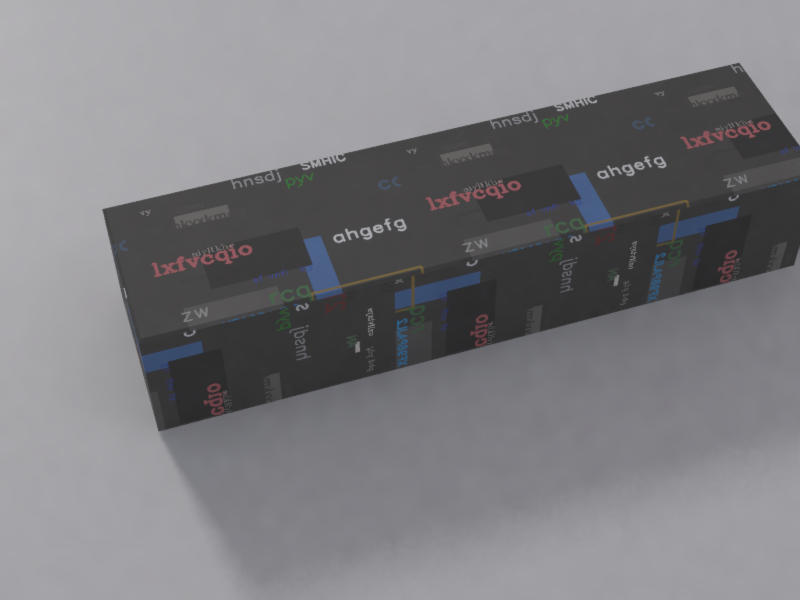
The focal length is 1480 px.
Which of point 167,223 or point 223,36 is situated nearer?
point 167,223

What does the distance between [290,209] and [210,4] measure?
0.140 metres

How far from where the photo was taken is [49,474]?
36.9cm

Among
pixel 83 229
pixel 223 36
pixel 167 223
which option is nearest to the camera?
pixel 167 223

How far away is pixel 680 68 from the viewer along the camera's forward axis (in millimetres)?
467

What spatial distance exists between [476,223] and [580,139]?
0.042 meters

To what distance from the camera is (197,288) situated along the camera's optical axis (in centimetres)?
35.9

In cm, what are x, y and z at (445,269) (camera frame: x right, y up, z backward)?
(1.1, 0.8, -36.5)

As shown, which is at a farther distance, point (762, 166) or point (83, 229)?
point (83, 229)

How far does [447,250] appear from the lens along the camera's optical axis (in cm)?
36.7

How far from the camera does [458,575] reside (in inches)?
13.76

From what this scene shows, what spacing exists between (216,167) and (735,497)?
0.179 metres

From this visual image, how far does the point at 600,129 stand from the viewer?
39.5 cm

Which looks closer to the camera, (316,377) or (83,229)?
(316,377)

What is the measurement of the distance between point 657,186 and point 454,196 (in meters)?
0.052

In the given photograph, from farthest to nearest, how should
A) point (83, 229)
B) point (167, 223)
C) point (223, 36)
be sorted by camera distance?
point (223, 36), point (83, 229), point (167, 223)

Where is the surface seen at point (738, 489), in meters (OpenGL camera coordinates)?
(0.083, -0.047, -0.365)

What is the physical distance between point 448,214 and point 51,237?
0.396 feet

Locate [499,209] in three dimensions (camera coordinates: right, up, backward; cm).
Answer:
(2.5, 2.3, -37.6)

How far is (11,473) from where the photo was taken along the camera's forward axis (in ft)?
1.211

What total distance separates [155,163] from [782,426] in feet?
0.642

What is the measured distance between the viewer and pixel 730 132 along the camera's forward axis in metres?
0.394

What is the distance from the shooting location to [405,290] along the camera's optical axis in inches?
14.40
